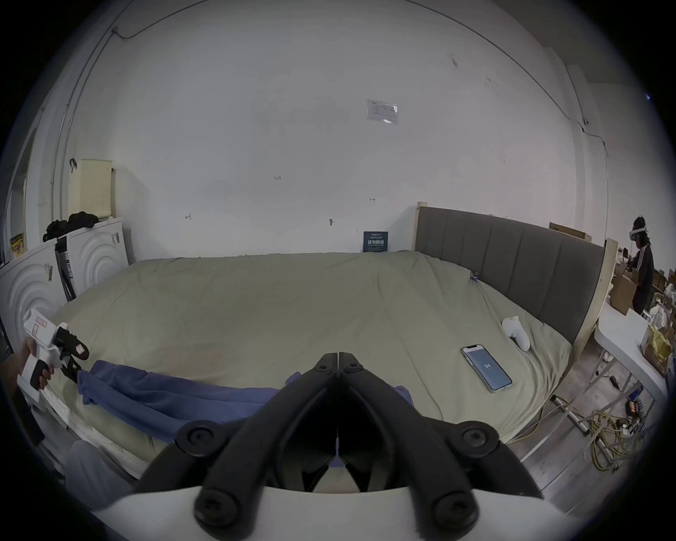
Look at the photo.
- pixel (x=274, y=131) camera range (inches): 39
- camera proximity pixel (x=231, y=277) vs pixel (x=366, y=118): pixel (x=231, y=277)
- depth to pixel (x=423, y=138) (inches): 45
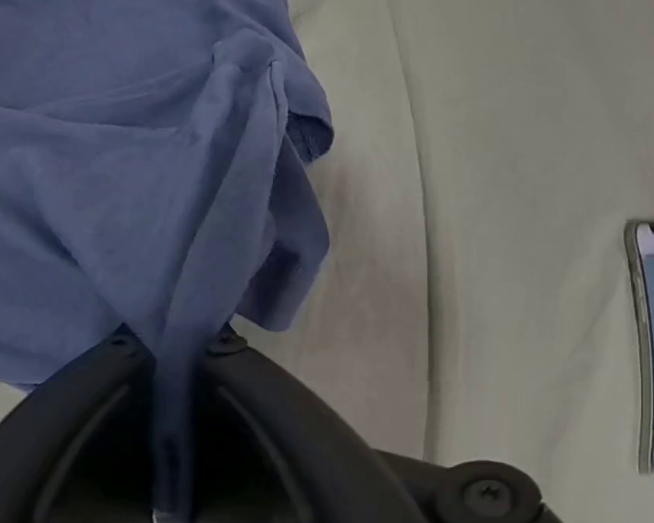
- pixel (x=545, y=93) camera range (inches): 10
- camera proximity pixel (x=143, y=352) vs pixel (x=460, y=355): pixel (x=143, y=352)
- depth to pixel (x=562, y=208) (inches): 9
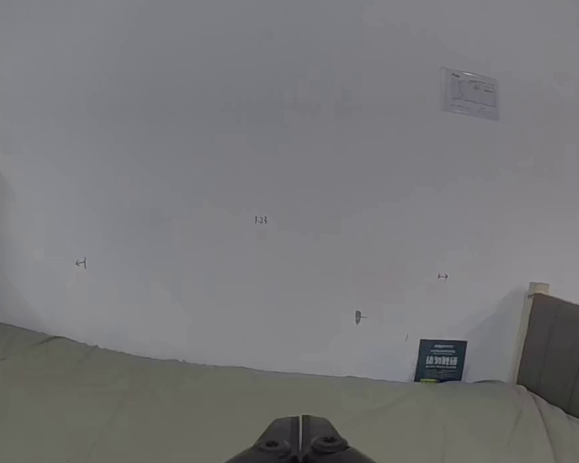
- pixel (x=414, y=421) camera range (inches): 31
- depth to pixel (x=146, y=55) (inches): 48
